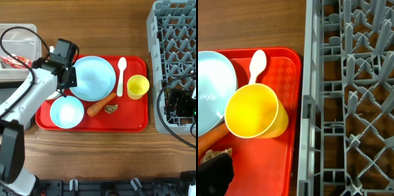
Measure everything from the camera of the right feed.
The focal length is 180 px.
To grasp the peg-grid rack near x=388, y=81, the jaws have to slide right.
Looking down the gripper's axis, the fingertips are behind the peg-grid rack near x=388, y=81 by 21 centimetres.
